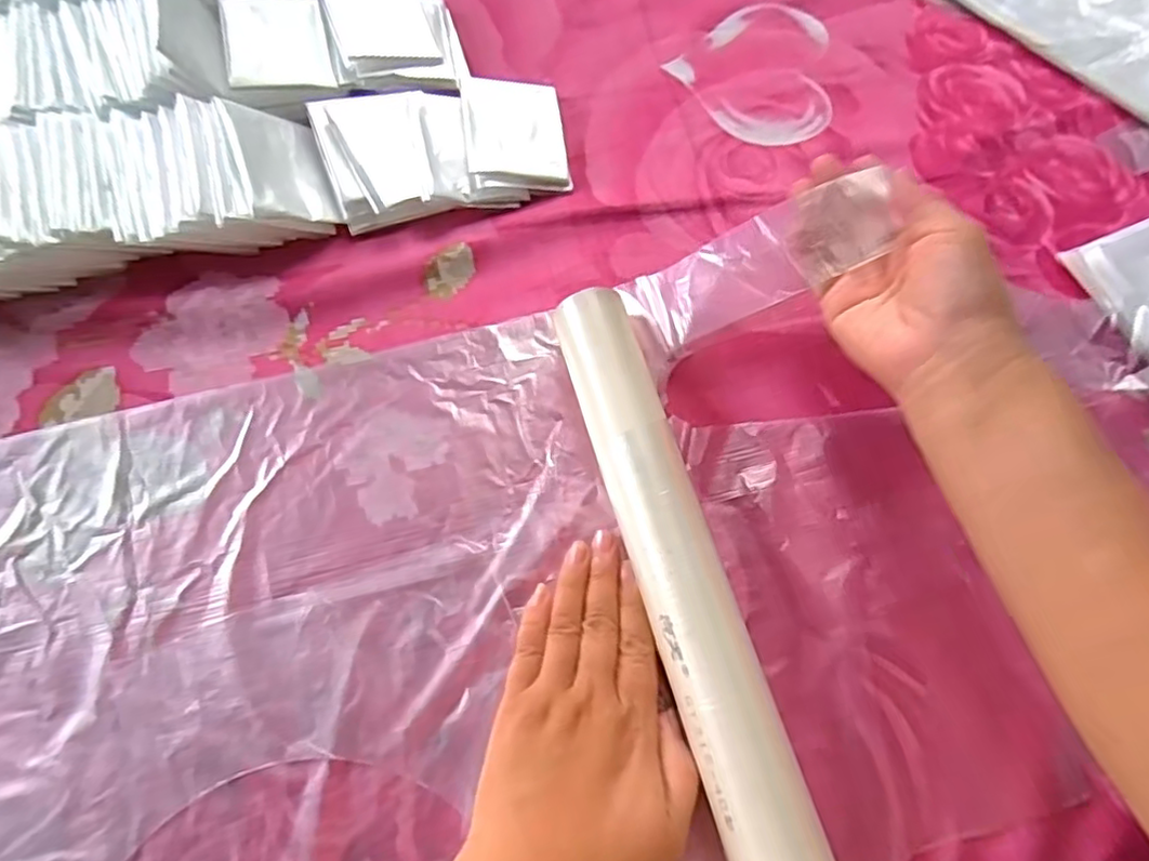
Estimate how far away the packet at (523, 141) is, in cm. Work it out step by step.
Edges: (516, 82), (516, 187)
Actual size ≈ 6.7 cm
Size in pixels = 187 - 82 = 105 px
Focal length ≈ 680 px
Depth = focal length × actual size / size in pixels = 680 × 6.7 / 105 = 43.4 cm
